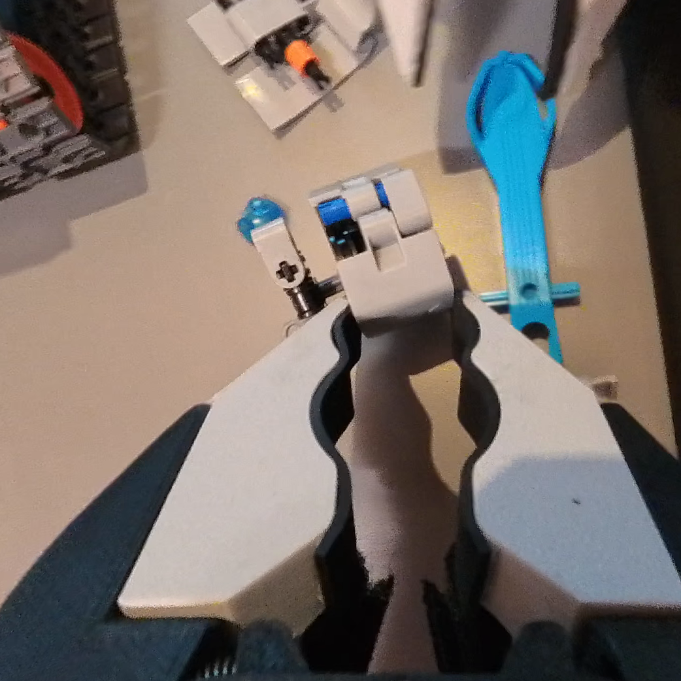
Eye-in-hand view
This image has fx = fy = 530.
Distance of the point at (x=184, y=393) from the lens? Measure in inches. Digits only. 7.3
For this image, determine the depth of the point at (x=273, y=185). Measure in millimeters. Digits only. 183
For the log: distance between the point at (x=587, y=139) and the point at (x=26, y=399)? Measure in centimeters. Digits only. 20.9
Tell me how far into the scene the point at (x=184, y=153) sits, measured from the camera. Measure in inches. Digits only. 7.7
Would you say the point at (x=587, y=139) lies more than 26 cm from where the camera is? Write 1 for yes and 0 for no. 0
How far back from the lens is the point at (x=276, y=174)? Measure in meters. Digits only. 0.184
